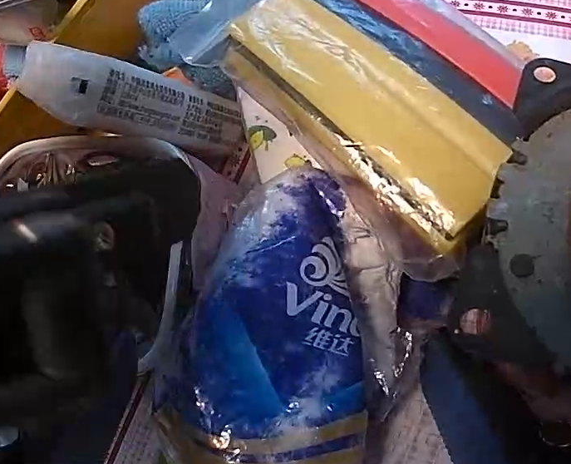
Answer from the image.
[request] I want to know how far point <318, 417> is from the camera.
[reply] Around 0.103 m.
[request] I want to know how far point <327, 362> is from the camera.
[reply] Around 0.106 m.
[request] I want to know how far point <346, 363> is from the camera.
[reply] Around 0.108 m.
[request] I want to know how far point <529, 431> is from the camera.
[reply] Around 0.076 m.
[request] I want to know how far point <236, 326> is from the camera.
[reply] Around 0.106 m.
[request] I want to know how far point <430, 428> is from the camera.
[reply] Around 0.118 m.
